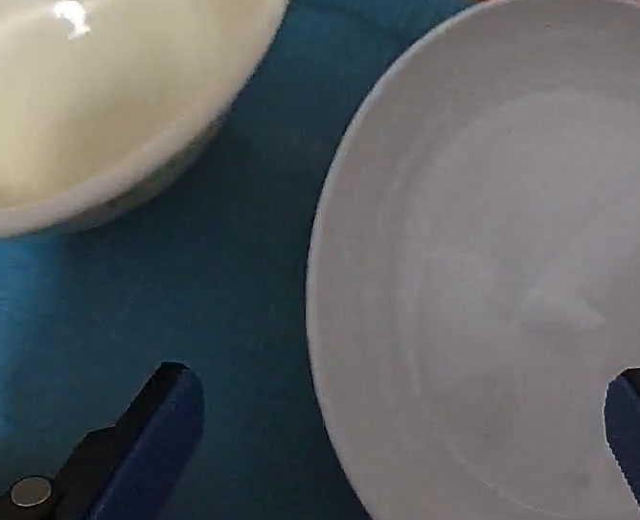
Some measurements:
Given 70 millimetres, is point (149, 468) nearer the camera than that? Nope
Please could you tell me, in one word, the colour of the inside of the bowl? Cream
Quick sanity check: the plain white plate at (569, 321) more than 300 millimetres out from the camera? Nope
How far does the camera sit from the blue cloth at (4, 339)? Give it in mm. 154 millimetres or so.
What distance separates the plain white plate at (569, 321) from point (101, 485)? Give it in mm. About 145 millimetres, straight-line.
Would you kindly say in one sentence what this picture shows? It shows a close view of some round tableware on a flat surface, with the tips of a gripper at the edges of the frame.
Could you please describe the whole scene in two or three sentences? A plain, pale round plate fills much of the right side, and part of a glossy cream bowl is at the top left. Both rest on a teal-blue surface. Two dark gripper fingers with blue pads reach in from the lower left and the right edge.
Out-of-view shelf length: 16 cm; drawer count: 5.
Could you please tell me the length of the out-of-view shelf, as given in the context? The shelf is given as 16 cm long.
